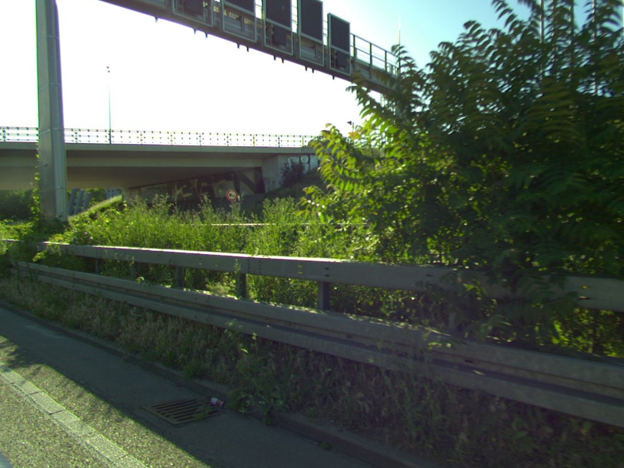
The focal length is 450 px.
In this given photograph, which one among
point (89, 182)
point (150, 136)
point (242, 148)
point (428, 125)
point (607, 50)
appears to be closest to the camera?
point (607, 50)

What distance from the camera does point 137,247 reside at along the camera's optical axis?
7573mm

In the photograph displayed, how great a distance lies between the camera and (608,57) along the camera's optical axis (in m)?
2.42

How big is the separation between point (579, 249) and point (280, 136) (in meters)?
38.2

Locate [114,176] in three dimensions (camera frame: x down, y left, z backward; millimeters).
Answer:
(-5778, 20293, -47071)

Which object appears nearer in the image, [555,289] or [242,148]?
[555,289]

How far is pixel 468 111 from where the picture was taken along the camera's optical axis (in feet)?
10.3

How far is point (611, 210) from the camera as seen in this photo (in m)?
2.52

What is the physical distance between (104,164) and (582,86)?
39.9 meters

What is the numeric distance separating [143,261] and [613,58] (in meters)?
5.65

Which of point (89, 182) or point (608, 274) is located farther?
point (89, 182)

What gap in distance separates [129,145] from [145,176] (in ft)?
42.2

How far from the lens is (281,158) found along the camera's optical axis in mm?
40121

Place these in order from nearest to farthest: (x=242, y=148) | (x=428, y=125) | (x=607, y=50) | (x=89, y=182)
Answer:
(x=607, y=50)
(x=428, y=125)
(x=242, y=148)
(x=89, y=182)

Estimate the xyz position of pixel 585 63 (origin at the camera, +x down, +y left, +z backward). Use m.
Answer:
(-0.98, -1.60, -2.52)

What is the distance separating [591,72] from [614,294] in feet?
3.99

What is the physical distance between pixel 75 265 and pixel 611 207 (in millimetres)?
7637

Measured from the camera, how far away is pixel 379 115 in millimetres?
3820

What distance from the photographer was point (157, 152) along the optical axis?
3705cm

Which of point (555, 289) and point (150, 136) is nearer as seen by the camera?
point (555, 289)

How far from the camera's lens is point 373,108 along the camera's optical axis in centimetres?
308

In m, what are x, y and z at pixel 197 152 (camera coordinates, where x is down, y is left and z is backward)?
(-6.68, 9.55, -37.98)

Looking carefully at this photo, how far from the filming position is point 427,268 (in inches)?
126
